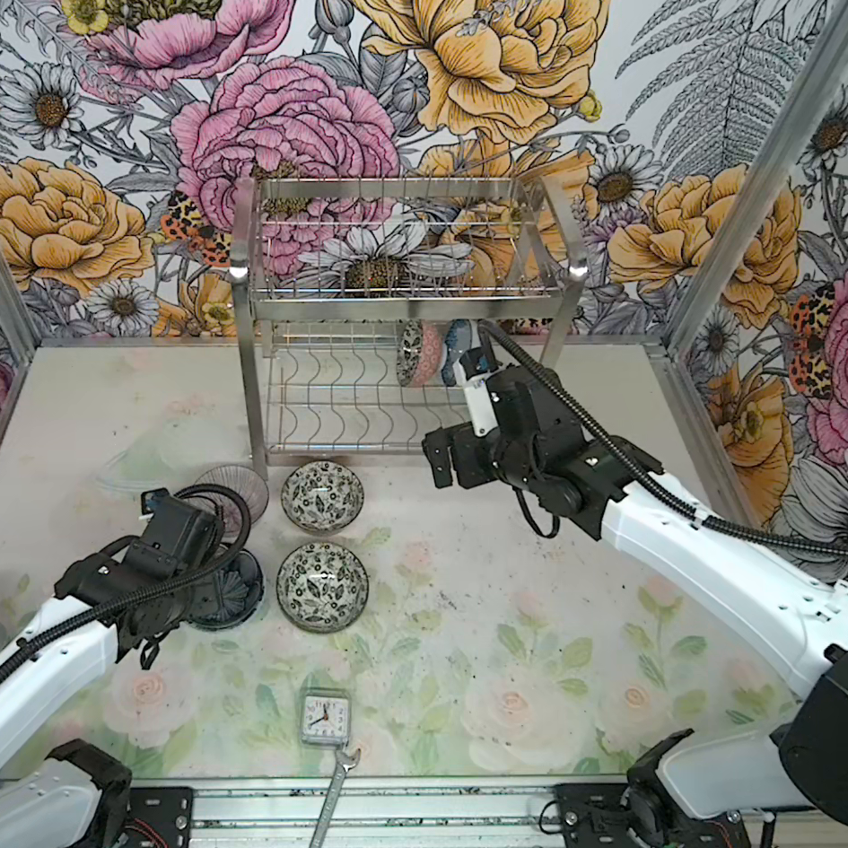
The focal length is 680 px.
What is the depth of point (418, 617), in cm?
90.8
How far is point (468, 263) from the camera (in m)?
1.15
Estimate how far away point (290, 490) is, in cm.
98.4
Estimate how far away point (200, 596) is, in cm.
74.8
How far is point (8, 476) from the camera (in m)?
1.04
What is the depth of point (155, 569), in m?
0.63
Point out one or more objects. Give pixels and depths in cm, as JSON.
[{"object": "silver metal wrench", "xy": [343, 764], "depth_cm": 79.0}, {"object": "small square white clock", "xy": [327, 710], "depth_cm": 81.4}]
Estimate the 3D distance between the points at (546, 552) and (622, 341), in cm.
51.3
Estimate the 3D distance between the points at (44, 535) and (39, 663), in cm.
51.1
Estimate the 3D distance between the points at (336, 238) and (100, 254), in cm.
38.7
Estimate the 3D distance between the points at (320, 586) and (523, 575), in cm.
28.5
